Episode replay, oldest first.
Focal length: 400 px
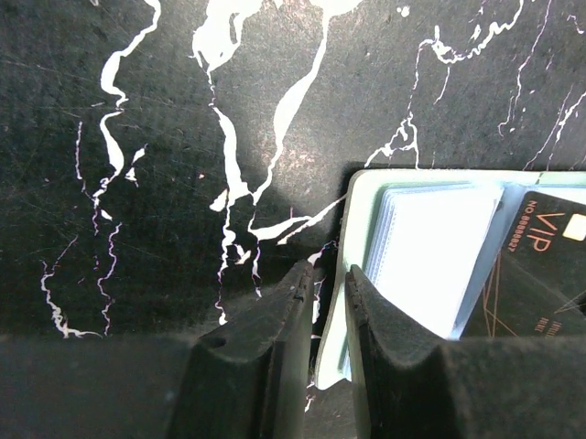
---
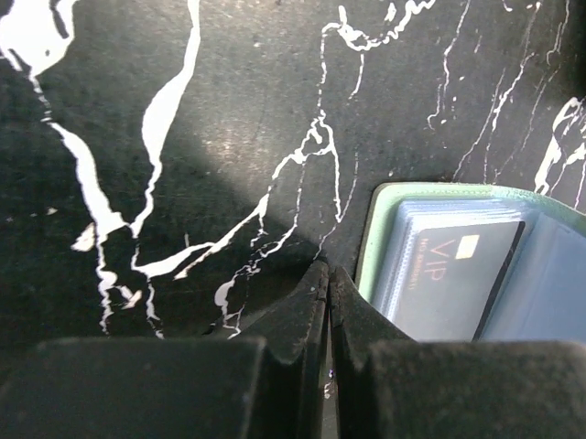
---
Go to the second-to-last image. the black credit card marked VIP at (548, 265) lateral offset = Right 9.8 centimeters.
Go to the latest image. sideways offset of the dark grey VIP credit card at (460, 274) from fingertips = Right 5.8 centimeters.
